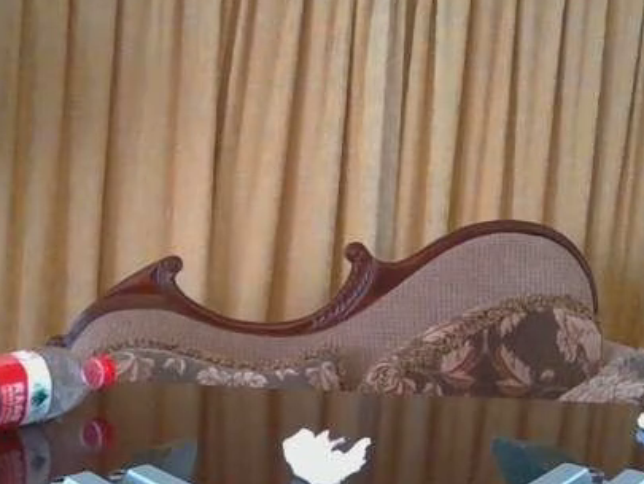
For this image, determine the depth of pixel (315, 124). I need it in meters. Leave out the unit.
2.44

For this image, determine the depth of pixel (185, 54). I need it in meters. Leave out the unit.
2.37

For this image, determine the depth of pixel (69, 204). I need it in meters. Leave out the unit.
2.33

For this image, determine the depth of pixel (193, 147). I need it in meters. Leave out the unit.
2.36

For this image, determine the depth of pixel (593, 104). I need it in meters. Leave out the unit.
2.60

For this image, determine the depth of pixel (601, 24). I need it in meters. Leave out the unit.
2.61

